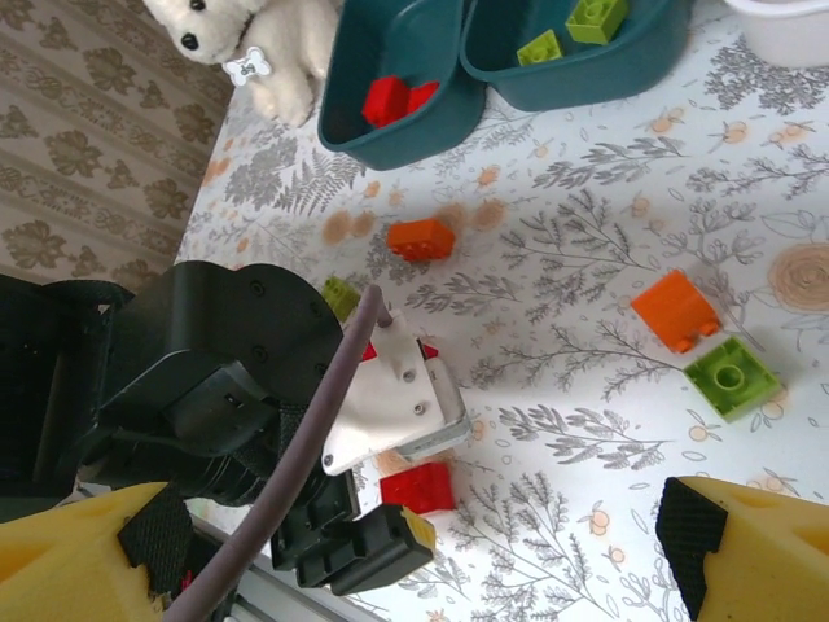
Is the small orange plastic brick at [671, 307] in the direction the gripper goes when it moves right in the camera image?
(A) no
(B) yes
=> B
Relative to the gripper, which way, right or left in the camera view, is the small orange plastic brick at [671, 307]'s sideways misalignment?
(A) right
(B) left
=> A
